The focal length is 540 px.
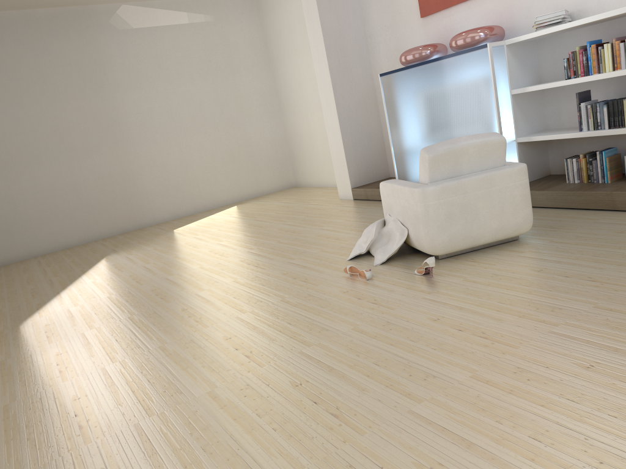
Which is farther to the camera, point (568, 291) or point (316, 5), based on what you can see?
point (316, 5)

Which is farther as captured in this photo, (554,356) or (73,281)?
(73,281)

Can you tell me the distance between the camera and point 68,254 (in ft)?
26.1

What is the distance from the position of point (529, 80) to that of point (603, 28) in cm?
77

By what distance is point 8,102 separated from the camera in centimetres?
799

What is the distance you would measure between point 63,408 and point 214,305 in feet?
4.68

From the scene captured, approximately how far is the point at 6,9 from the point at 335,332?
298 inches

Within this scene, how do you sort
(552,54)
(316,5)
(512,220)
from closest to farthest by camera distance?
(512,220)
(552,54)
(316,5)

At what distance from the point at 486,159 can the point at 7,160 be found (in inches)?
280

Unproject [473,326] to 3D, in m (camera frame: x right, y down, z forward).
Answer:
(0.84, 0.48, 2.83)

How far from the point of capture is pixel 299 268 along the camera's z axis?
4.63m

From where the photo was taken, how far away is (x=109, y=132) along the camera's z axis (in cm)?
874

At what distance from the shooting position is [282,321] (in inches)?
137

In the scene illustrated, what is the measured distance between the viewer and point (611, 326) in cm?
254

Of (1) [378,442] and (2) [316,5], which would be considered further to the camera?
(2) [316,5]

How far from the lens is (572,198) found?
4.70 meters

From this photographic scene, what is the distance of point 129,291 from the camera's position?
5.03m

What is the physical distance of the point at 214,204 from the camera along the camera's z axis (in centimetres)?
973

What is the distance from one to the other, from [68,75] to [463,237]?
23.0ft

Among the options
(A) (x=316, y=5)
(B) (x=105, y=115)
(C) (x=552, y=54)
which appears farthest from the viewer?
(B) (x=105, y=115)

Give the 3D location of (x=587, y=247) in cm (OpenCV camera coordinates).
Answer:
(187, 9, 369)

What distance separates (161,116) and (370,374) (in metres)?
7.63

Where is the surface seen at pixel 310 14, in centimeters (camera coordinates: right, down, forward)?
(-3, -294, 723)
